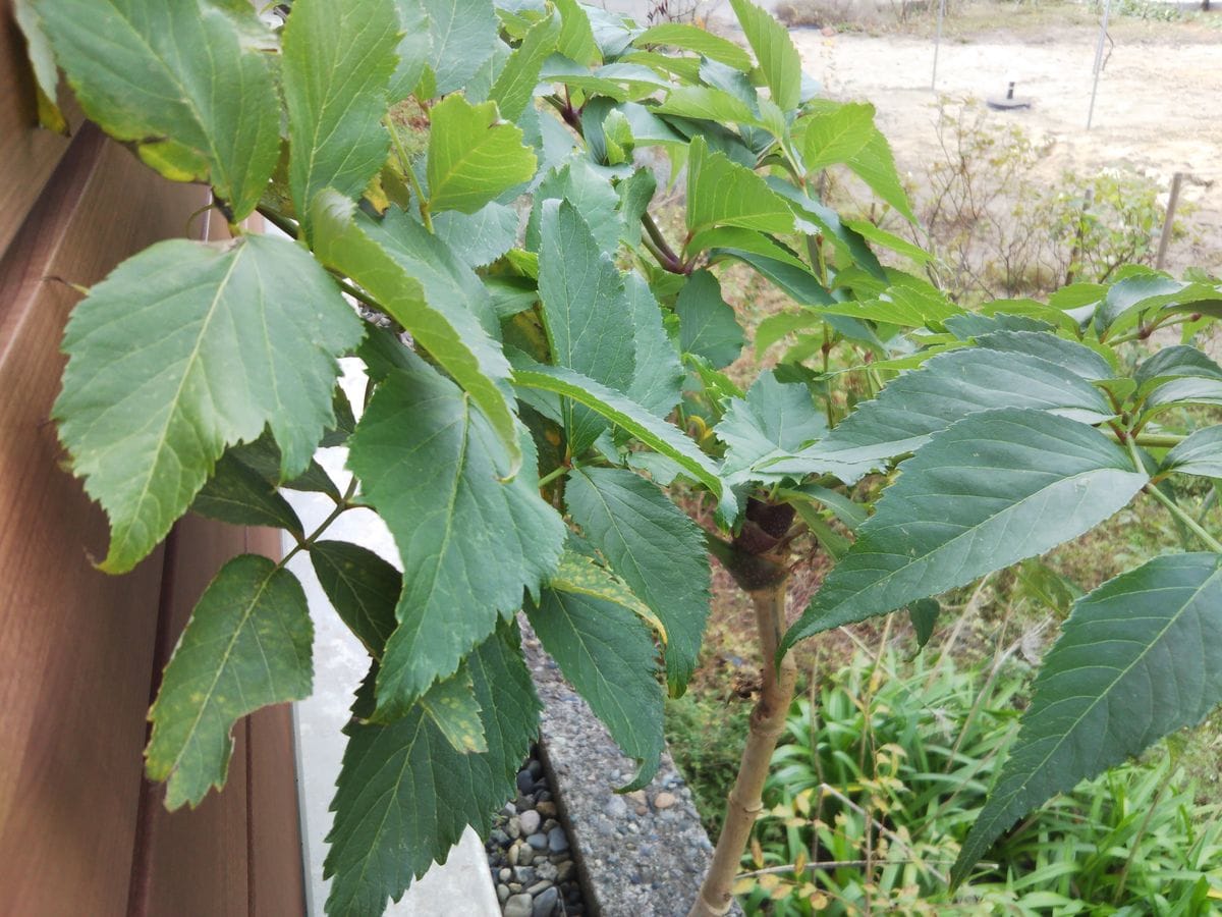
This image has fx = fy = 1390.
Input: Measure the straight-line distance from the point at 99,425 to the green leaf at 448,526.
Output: 14.3 centimetres
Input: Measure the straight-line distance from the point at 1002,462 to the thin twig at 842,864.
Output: 77.6 centimetres
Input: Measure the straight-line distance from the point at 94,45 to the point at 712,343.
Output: 39.4 centimetres
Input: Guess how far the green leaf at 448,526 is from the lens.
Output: 57.6 centimetres
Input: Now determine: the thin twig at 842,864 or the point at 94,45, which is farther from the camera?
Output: The thin twig at 842,864
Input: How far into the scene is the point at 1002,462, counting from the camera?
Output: 63.5 centimetres
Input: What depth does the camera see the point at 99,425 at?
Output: 54.7 centimetres
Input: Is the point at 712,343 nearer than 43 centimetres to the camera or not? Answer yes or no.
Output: No
